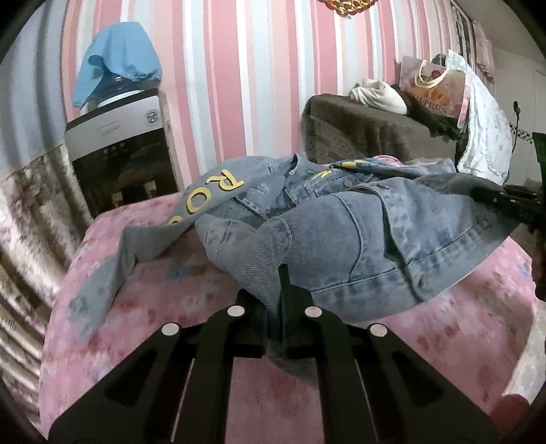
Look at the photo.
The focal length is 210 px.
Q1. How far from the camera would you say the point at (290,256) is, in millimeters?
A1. It's 133 mm away.

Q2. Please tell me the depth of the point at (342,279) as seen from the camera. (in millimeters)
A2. 125 mm from the camera.

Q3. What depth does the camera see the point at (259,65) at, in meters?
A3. That's 0.764 m.

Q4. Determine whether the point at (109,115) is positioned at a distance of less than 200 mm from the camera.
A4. nope

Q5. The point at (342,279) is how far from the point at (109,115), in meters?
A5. Just about 0.683 m.

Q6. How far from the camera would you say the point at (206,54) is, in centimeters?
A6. Roughly 65.8 cm from the viewpoint.

